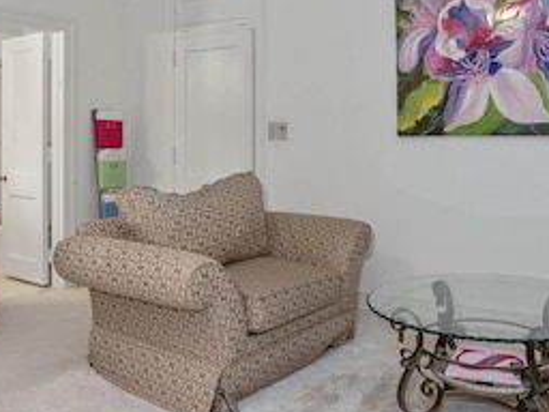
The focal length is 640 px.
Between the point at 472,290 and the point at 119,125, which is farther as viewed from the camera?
the point at 119,125

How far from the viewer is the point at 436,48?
12.8 feet

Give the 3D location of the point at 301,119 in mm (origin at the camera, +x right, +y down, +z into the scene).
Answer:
(199, -641, 4589)

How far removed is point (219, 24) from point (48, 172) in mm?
1792

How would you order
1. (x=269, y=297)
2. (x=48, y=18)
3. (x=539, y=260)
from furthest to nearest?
(x=48, y=18) → (x=539, y=260) → (x=269, y=297)

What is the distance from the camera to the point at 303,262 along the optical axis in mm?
3669

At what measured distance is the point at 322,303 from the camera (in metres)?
3.32

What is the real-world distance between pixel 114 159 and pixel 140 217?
2.27 metres

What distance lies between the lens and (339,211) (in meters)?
4.48

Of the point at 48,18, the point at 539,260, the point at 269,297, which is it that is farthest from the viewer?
the point at 48,18

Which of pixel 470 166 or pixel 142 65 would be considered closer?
pixel 470 166

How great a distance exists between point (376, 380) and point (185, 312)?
1.00 meters

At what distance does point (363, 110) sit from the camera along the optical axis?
4294mm

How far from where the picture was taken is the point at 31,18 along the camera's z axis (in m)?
4.66

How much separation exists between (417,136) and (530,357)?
1885 millimetres

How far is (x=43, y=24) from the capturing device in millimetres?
4763

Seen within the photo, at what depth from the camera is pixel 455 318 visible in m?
2.76

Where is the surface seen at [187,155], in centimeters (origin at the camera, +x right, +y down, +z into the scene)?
(-71, -43, 528)

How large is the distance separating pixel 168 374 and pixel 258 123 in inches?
92.0

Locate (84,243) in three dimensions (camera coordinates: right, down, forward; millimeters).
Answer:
(-875, 159, 3065)

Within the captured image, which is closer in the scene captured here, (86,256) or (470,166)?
(86,256)

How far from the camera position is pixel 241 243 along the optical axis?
3.60 meters

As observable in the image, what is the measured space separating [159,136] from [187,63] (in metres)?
0.67
